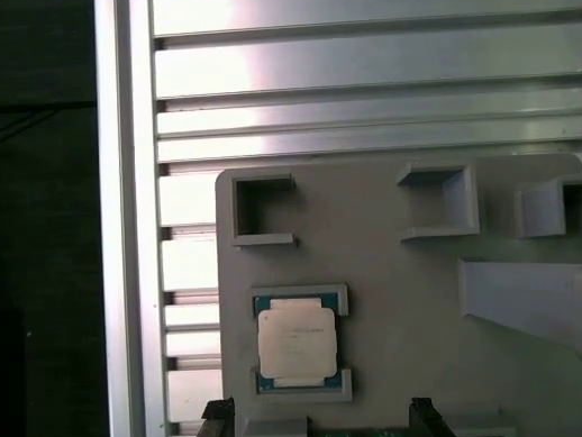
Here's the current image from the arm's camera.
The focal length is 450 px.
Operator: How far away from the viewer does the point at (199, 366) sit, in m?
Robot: 0.270 metres
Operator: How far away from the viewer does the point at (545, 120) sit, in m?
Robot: 0.270 metres
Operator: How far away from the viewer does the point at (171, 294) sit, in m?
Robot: 0.275 metres
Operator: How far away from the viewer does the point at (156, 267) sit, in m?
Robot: 0.275 metres
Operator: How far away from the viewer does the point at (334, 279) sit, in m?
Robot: 0.262 metres
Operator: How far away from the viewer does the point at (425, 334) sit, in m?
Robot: 0.257 metres
